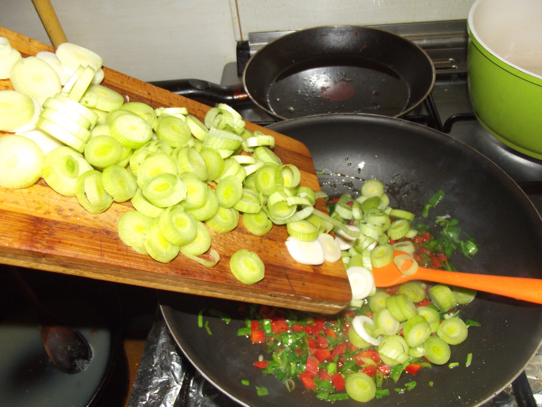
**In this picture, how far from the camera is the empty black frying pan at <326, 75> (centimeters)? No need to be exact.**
59 centimeters

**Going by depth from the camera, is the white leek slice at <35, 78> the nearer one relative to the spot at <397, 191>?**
Yes

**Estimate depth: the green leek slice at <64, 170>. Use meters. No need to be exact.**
0.32 meters

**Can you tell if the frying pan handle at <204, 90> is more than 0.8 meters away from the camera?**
No

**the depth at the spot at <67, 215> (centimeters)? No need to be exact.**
31 centimeters

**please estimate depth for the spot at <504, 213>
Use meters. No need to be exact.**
0.45 meters

